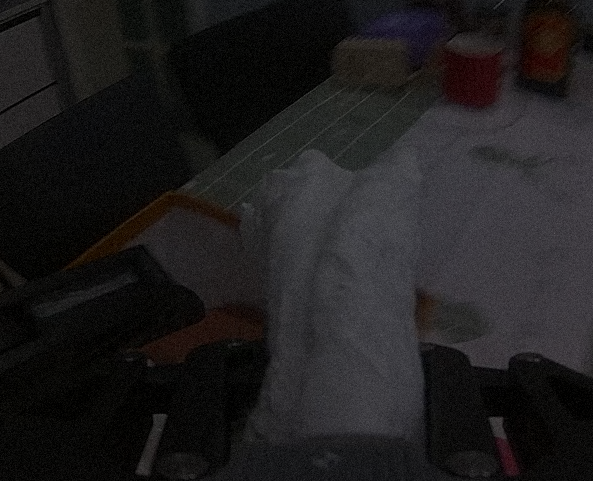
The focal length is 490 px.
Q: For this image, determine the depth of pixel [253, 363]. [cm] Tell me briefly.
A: Estimated at 9.9 centimetres.
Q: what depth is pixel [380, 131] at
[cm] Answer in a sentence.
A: That's 63.7 centimetres.
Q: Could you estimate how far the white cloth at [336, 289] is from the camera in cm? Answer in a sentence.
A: It's about 9.4 centimetres away.
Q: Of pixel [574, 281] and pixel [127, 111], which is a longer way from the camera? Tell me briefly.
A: Pixel [127, 111], I'd say.
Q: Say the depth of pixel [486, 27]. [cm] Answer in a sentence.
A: It's 74.4 centimetres away.
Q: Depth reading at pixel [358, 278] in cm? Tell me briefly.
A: Depth: 9.5 centimetres.
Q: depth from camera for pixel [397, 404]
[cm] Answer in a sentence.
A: I'd estimate 7.6 centimetres.
